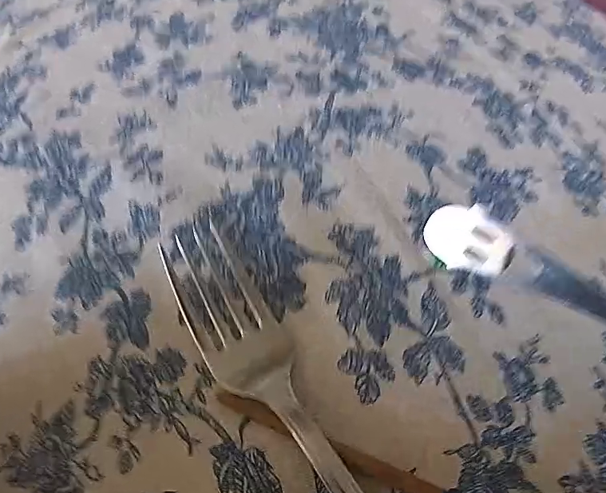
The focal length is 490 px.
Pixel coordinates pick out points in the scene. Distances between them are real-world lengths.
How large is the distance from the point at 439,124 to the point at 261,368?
156 mm

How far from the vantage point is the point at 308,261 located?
7.00 inches

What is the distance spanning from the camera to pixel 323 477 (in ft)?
0.425

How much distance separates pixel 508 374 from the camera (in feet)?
0.501

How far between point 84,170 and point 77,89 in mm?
79

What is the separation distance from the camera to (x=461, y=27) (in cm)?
32.1

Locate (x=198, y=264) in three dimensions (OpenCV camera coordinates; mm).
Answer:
(-38, 6, 176)

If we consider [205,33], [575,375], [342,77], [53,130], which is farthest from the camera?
[205,33]

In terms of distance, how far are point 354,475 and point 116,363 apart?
85 mm

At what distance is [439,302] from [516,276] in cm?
3.7

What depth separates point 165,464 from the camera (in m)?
0.130

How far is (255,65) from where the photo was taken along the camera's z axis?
0.872 feet

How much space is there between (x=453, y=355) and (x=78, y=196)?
0.544 ft

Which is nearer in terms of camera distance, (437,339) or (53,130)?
(437,339)

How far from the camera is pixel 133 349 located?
0.153m

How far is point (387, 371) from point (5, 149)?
220mm

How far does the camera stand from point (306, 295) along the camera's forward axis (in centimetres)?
16.9

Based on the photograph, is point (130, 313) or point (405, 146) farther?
point (405, 146)

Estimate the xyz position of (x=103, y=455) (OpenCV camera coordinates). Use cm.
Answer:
(-6.2, 6.0, 13.1)

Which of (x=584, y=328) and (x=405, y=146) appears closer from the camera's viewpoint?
(x=584, y=328)

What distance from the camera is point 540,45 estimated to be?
0.323 meters

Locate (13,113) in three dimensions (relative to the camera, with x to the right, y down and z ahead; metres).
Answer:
(-0.166, -0.089, 0.247)

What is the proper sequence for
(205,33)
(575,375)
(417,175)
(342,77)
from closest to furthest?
(575,375), (417,175), (342,77), (205,33)
